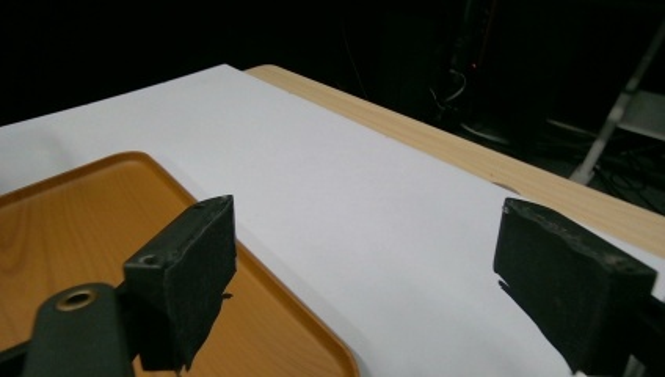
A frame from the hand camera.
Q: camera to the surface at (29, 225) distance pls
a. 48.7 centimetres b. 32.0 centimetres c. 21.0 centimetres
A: b. 32.0 centimetres
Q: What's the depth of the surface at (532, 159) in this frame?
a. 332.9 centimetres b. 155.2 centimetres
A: b. 155.2 centimetres
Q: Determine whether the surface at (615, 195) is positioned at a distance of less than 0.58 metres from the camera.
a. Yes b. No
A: b. No
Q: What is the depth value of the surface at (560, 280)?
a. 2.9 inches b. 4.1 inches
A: a. 2.9 inches
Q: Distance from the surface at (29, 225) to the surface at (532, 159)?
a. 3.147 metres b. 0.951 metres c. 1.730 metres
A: c. 1.730 metres
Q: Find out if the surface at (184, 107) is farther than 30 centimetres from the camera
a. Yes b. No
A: a. Yes
